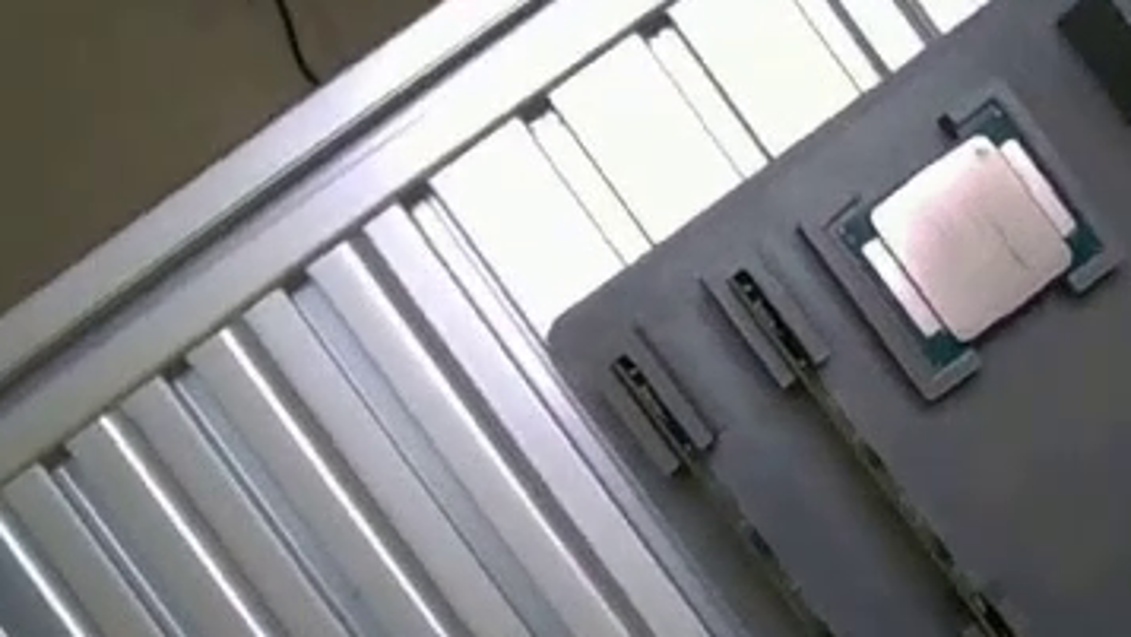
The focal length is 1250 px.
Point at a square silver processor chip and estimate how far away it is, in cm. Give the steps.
Pixel: (967, 245)
Edge pixels: (893, 297), (1048, 181)
Size in the image = sqrt((1048 - 893)^2 + (297 - 181)^2) = 194 px
Real size: about 5.0 cm
Depth = focal length * real size / size in the image = 1250 * 5.0 / 194 = 32.2 cm
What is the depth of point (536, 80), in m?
0.339
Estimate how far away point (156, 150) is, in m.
1.174
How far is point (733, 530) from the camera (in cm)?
33.4
